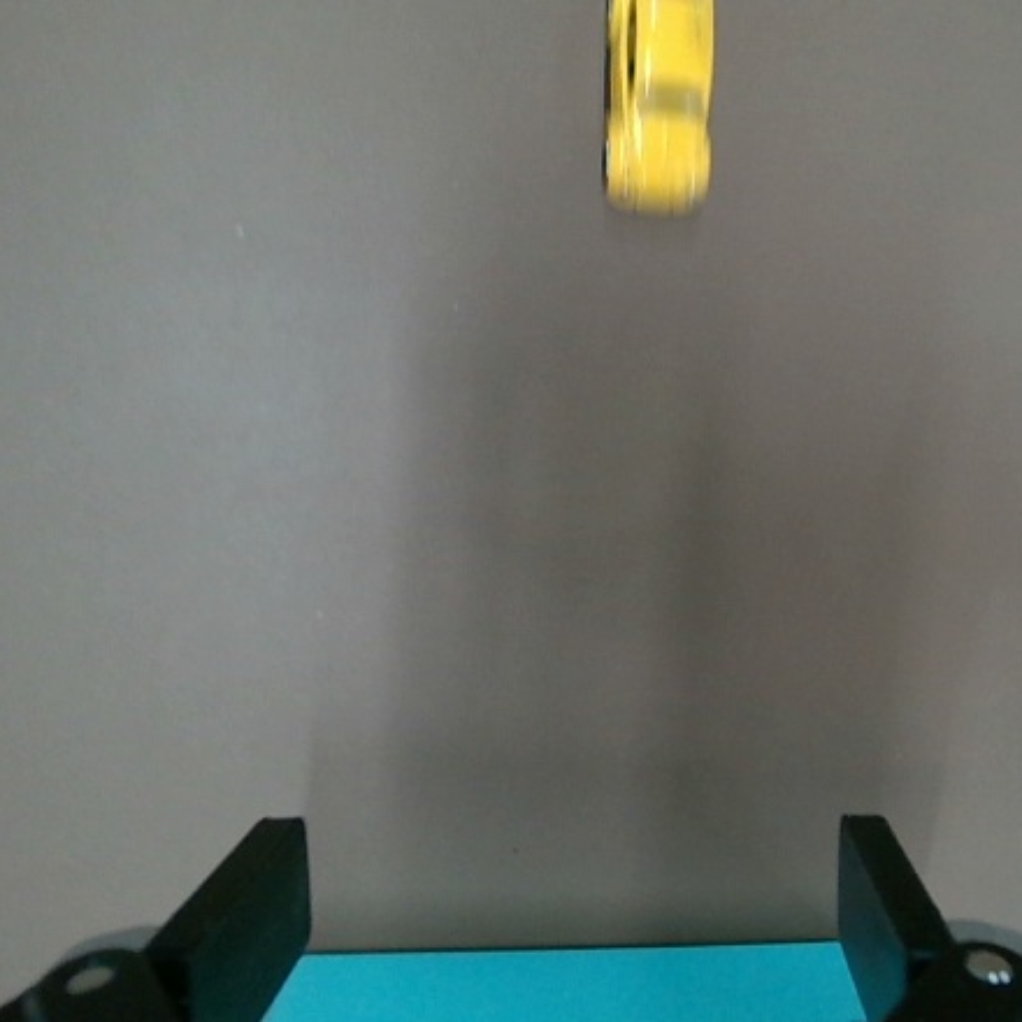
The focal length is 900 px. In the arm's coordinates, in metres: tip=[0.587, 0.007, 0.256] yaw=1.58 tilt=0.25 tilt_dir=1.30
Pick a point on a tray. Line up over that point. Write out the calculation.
Tray: pixel (565, 992)
Where the gripper would land: (476, 545)
Error right in the picture ≈ 0.027 m
Error up in the picture ≈ -0.207 m
Picture right, in the arm's axes = (cos(yaw), sin(yaw)) = (cos(1.58), sin(1.58)) = (-0.009, 1.000)
Picture up, in the arm's axes = (-sin(yaw), cos(yaw)) = (-1.000, -0.009)
Move = error right · picture right + error up · picture up = 0.027 · (-0.009, 1.000) + (-0.207) · (-1.000, -0.009) = (0.207, 0.029) m
New position = tip + move = (0.587, 0.007) + (0.207, 0.029) = (0.794, 0.036) m
Distance to move = √(0.207² + 0.029²) = 0.209 m
Lined up already (within 0.02 m)? 0.209 ≥ 0.02, so no
